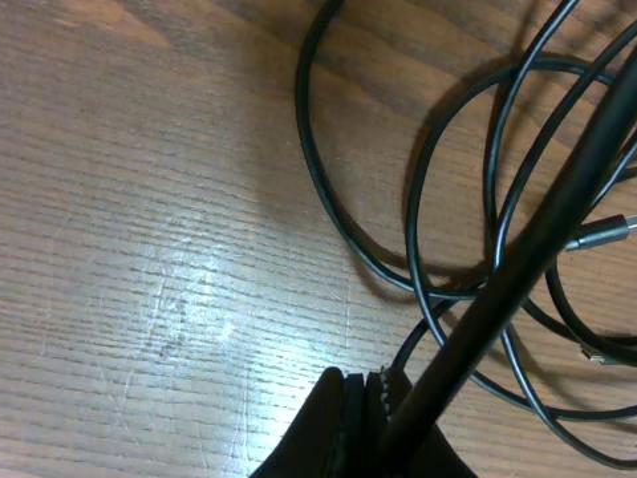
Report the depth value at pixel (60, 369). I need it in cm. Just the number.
17.8

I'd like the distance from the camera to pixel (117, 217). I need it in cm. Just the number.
16.4

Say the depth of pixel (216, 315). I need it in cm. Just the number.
17.6

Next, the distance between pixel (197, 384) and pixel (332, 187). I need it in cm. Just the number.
9.8

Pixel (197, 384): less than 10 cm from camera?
Nope

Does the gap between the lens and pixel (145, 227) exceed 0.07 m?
Yep

